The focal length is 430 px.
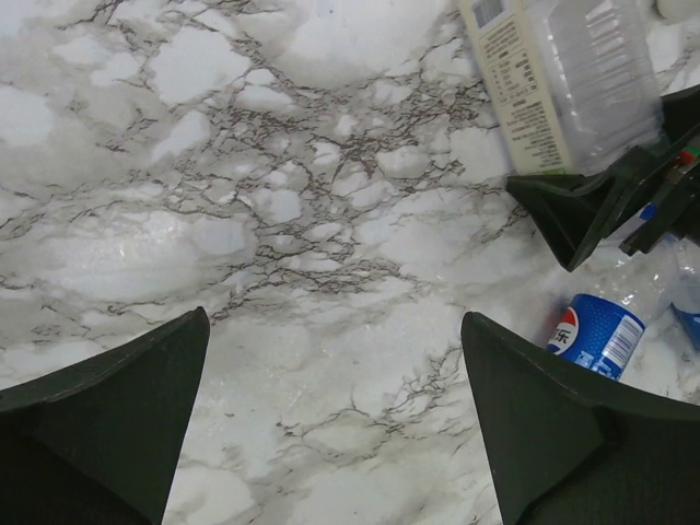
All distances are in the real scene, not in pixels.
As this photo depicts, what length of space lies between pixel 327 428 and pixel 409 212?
0.162 metres

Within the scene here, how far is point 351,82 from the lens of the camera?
0.944 ft

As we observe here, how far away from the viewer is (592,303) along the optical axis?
1.013 feet

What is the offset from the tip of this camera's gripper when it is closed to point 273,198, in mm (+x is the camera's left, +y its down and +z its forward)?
(45, -64, 128)

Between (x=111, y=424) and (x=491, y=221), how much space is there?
29.4 centimetres

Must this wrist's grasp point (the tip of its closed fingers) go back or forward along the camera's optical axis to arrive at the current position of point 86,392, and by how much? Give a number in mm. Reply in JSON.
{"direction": "back", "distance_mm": 67}

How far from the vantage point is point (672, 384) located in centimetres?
40.3

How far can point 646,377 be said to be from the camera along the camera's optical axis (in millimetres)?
392

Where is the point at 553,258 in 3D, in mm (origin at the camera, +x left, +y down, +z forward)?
(-164, -8, 349)

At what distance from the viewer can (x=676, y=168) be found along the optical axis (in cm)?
21.4

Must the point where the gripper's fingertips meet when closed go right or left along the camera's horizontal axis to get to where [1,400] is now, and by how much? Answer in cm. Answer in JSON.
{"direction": "left", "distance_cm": 5.7}

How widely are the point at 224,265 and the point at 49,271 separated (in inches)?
3.78

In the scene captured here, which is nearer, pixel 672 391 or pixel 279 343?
pixel 279 343

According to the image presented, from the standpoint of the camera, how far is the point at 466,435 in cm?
33.5

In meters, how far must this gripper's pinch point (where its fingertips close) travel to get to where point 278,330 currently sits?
0.143

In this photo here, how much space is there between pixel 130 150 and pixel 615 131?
30.4 centimetres

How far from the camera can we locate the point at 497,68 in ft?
0.951

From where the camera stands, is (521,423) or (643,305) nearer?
(521,423)

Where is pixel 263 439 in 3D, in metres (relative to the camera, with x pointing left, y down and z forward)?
(0.061, 0.114, 0.285)

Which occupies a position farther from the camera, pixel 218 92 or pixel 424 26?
pixel 424 26

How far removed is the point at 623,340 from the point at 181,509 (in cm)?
32.2

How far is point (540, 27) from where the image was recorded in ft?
0.826

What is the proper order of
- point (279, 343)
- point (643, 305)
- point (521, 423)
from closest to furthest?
point (521, 423) < point (279, 343) < point (643, 305)

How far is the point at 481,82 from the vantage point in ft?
1.043

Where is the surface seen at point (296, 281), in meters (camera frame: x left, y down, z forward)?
(0.038, 0.009, 0.285)

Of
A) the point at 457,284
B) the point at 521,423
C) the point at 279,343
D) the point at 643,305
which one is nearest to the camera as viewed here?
the point at 521,423

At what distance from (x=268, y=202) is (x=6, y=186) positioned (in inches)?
5.61
